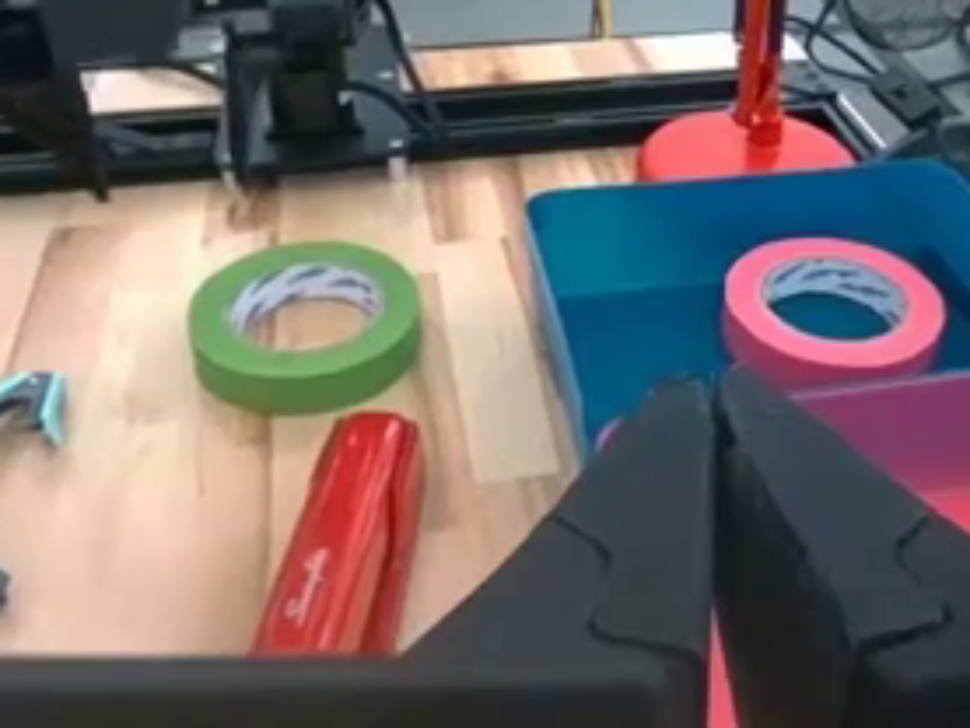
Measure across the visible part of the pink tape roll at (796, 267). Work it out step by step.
True size ≈ 11.7 cm
Opposite edges: (726, 313), (943, 313)
Apparent size = 943 - 726 = 217 px
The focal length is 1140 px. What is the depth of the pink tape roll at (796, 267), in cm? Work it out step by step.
Depth = focal length · true size / apparent size = 1140 · 11.7 / 217 = 61.5 cm
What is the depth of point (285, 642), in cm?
38.4
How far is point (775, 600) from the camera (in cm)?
7.9
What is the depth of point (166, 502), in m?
0.51
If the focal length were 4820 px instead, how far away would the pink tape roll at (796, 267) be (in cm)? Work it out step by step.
Depth = focal length · true size / apparent size = 4820 · 11.7 / 217 = 259.9 cm
